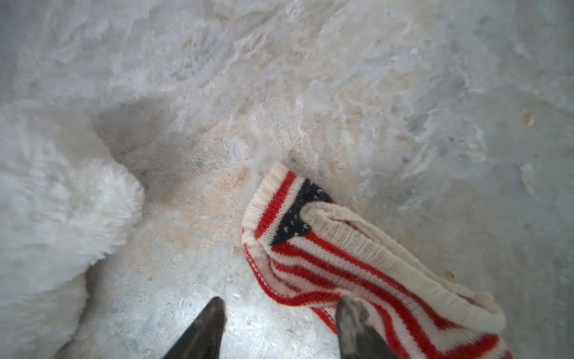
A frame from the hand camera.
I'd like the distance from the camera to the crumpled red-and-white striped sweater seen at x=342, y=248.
14.4 cm
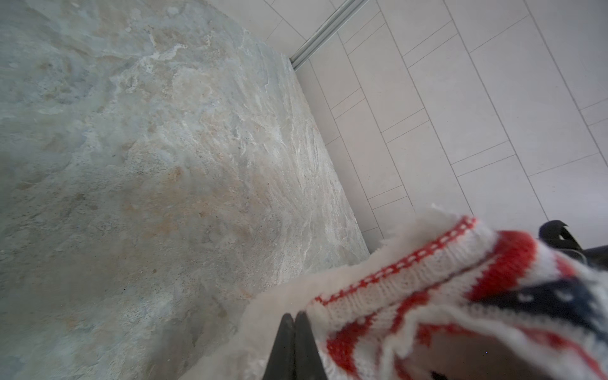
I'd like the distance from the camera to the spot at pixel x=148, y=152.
26.8 cm
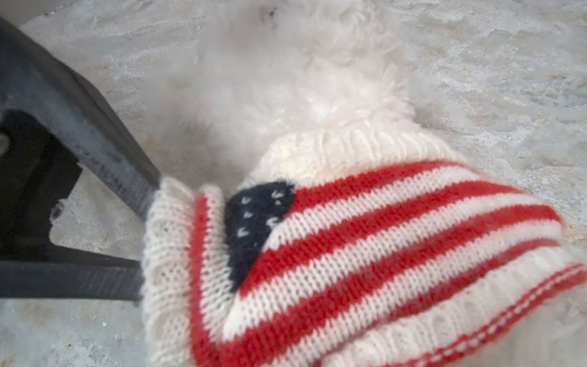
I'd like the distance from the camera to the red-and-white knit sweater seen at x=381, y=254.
9.3 cm
